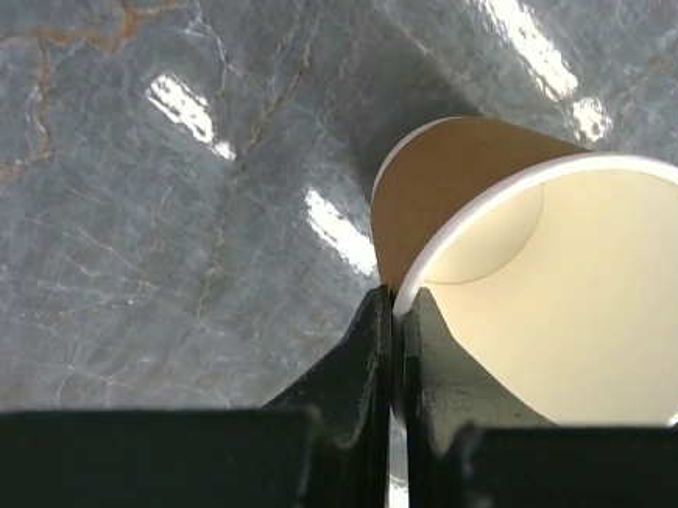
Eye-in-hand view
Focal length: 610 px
- true distance the surface at (128, 298) to the surface at (636, 399): 176 millimetres.
- closer: the surface at (128, 298) or the surface at (222, 11): The surface at (222, 11).
- the surface at (55, 201) z-depth: 215 millimetres.
- line length the surface at (563, 55) to the surface at (242, 198): 126 millimetres.
- the surface at (636, 399) distance from lens: 158 millimetres.
